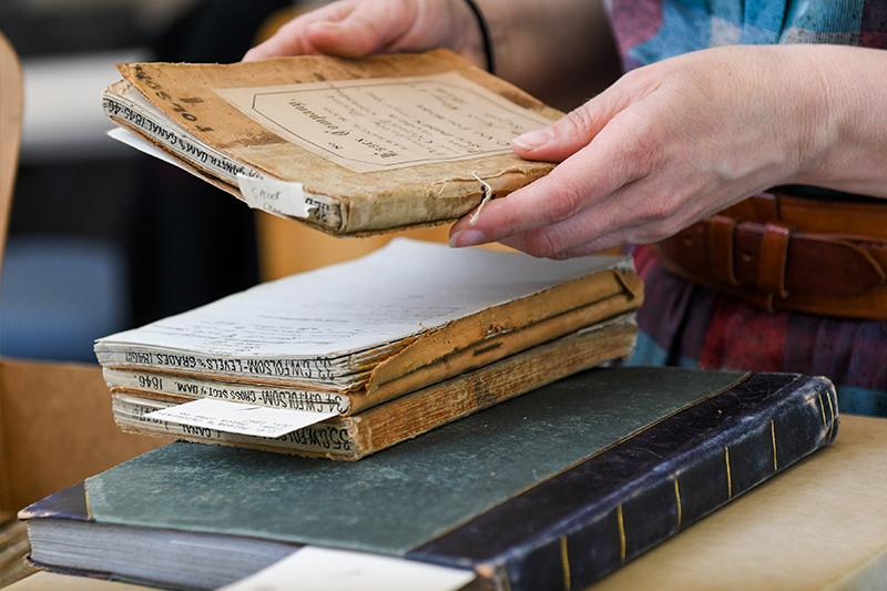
Size-wise, of the white paper sheet at (x=357, y=301) and the navy blue hardcover book, the bigger one is the navy blue hardcover book.
Along its longest axis, the old ledger at (x=370, y=350) measures 21.9 centimeters.
Comparing how far the white paper sheet at (x=357, y=301) and the navy blue hardcover book are from the camera, the farther is the white paper sheet.
